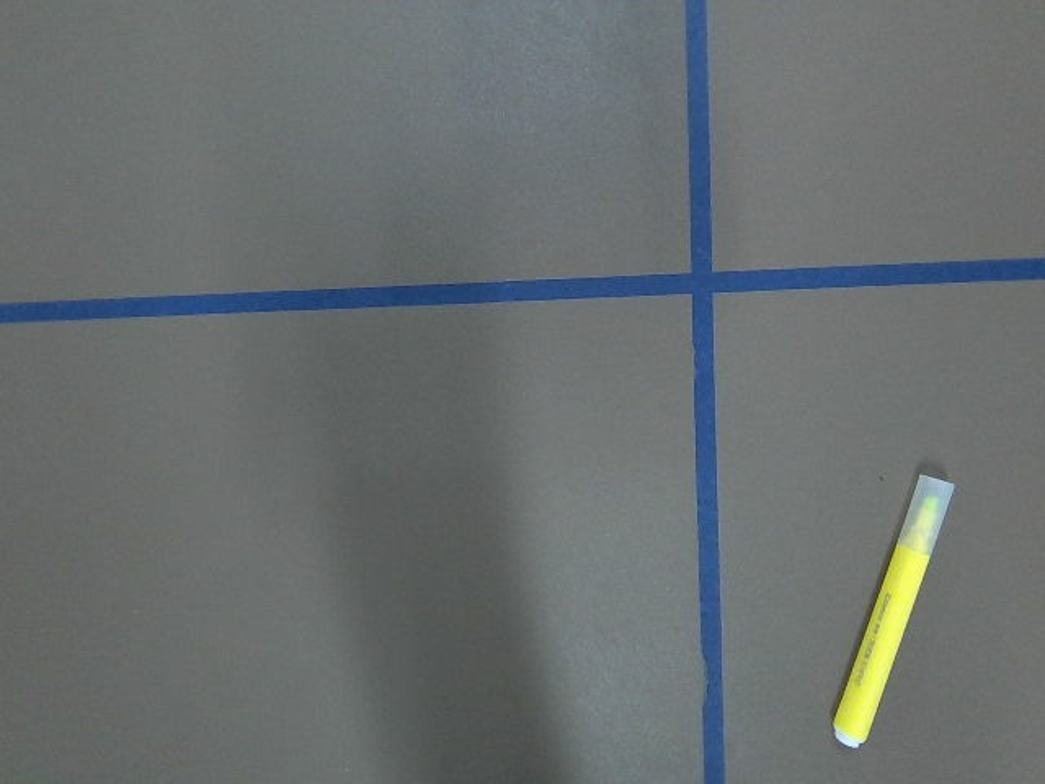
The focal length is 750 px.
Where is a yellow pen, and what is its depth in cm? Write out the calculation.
Location: (876, 654)
Edge pixels: (845, 743), (937, 479)
Apparent size = √((937 - 845)² + (743 - 479)²) = 280 px
Real size ≈ 13.2 cm
Distance = focal length × real size / apparent size = 750 × 13.2 / 280 = 35.4 cm
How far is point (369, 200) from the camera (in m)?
0.372
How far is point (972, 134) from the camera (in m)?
0.353
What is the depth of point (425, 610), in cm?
37.8
